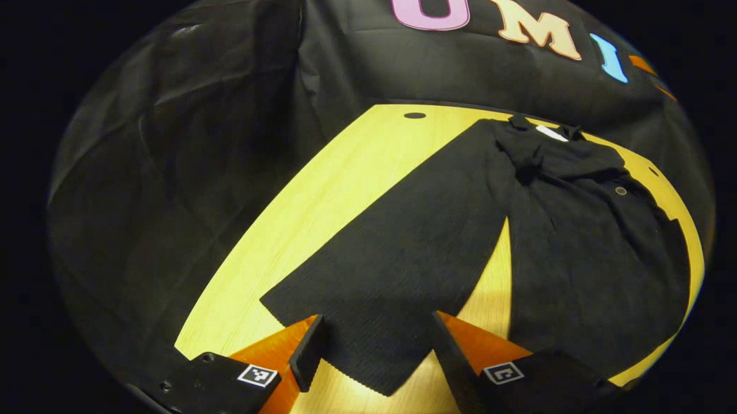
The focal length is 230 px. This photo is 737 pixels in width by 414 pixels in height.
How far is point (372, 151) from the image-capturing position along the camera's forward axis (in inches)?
12.68

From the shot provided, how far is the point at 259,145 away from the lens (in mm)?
551

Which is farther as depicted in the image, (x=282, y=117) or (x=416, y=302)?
(x=282, y=117)

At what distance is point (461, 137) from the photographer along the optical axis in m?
0.33

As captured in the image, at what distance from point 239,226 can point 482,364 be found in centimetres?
58.5

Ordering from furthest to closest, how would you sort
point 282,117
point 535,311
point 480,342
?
point 282,117 > point 535,311 > point 480,342

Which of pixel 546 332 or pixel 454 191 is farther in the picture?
pixel 454 191

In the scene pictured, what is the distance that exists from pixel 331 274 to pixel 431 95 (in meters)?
0.77

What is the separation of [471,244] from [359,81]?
0.83 metres

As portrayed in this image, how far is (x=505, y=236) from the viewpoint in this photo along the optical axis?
6.53 inches

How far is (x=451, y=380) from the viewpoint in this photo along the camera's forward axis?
7.0 centimetres

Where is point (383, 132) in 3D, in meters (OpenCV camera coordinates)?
(0.026, -0.159, 0.393)

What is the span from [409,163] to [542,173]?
0.581 ft

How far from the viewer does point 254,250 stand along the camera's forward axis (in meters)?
0.18

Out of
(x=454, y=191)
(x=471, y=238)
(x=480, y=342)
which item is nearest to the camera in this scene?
(x=480, y=342)

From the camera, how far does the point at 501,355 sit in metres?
0.06

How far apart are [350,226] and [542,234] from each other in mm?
178

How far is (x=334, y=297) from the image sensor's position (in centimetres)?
14.1

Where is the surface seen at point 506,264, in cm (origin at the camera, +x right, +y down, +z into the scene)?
(10.7, 5.0, 14.4)

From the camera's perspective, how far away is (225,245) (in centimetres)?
46.0

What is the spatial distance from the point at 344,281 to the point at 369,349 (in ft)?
0.19

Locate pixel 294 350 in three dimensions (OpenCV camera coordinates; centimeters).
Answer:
(-3.7, 7.7, 8.2)

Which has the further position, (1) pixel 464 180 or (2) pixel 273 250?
(1) pixel 464 180
